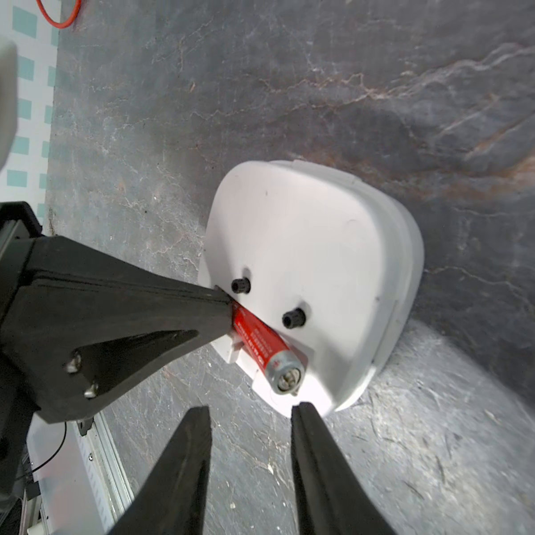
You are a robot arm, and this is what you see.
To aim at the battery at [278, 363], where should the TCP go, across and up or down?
Right: 0.010 m, up: 0.005 m
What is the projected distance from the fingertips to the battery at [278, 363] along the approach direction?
About 0.022 m
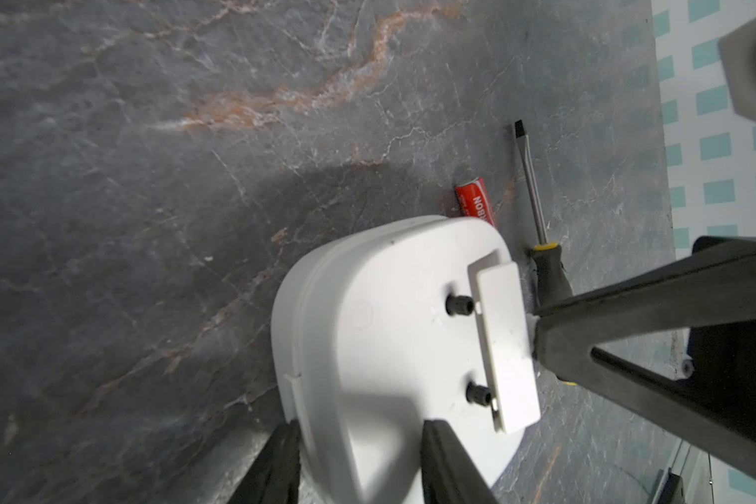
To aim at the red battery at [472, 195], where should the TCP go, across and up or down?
Right: 0.059 m, up: 0.037 m
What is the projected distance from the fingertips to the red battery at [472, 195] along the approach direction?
About 0.100 m
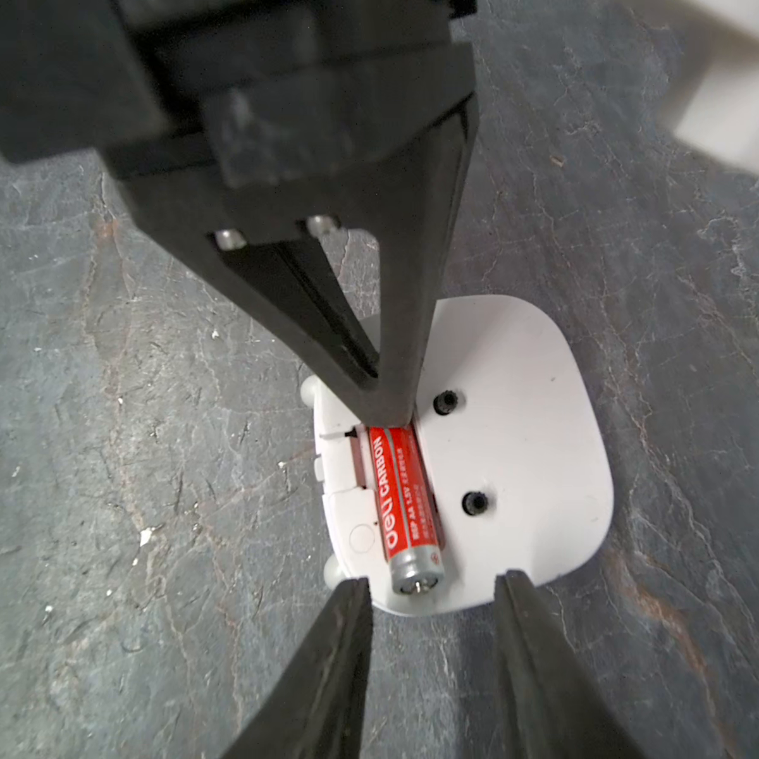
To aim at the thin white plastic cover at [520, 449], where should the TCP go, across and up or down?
Right: 0.029 m, up: 0.000 m
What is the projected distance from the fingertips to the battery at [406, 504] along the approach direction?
About 0.034 m
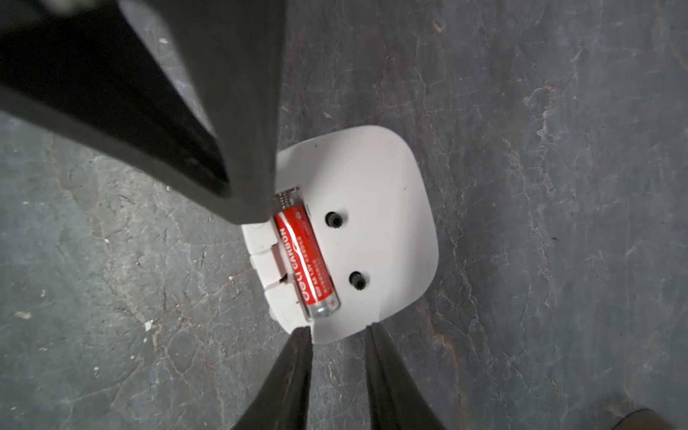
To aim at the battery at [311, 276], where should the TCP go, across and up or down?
Left: 0.014 m, up: 0.008 m
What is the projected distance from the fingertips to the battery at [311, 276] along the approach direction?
About 0.028 m
